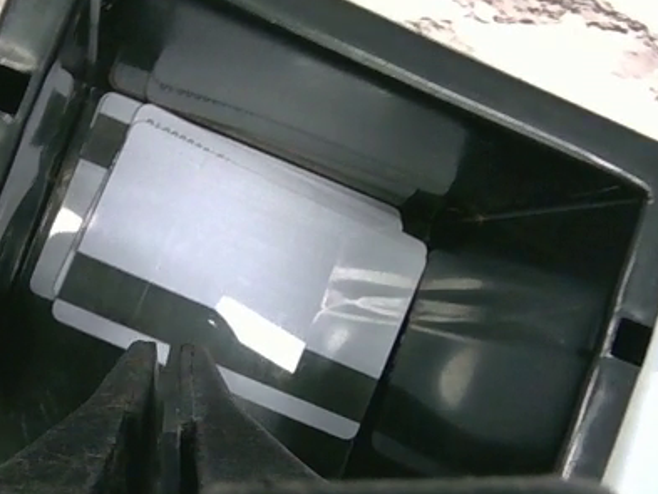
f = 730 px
How much distance separates the camera from pixel 185,159?
(A) 0.181 meters
(B) 0.097 meters
A
Of pixel 267,134 and pixel 399,129, which has the smaller depth?
(A) pixel 399,129
(B) pixel 267,134
A
Please verify whether the lens is less than 0.078 meters from pixel 37,419.
(A) No
(B) Yes
A
Check: pixel 359,153 nearer than 0.1 meters to camera?
(A) Yes
(B) No
B
What's the z-distance of pixel 409,67 from the camera?
(A) 0.084 meters
(B) 0.122 meters
(C) 0.057 meters
(D) 0.177 meters
B
What's the camera's distance to pixel 397,355?
(A) 0.106 meters
(B) 0.198 meters
B
